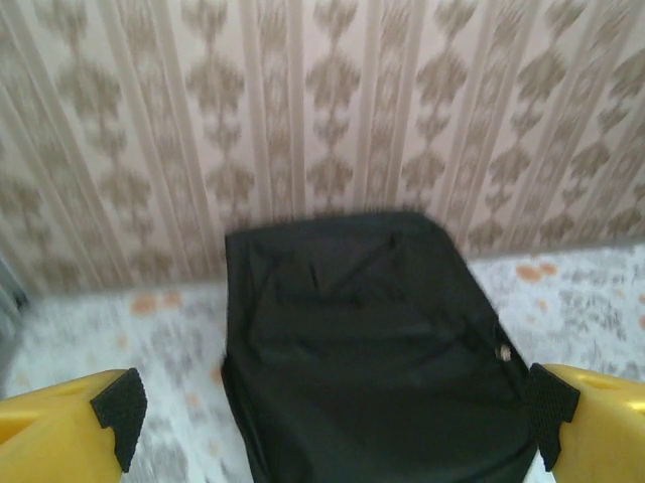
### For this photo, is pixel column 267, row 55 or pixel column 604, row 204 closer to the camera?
Pixel column 267, row 55

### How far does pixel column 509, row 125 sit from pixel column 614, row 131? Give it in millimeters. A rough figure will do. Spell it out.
One hundred eighty-two millimetres

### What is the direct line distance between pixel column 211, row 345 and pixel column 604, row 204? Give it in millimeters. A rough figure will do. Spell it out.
Seven hundred four millimetres

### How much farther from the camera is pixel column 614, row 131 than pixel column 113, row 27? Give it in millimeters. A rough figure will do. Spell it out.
One hundred eighty-five millimetres

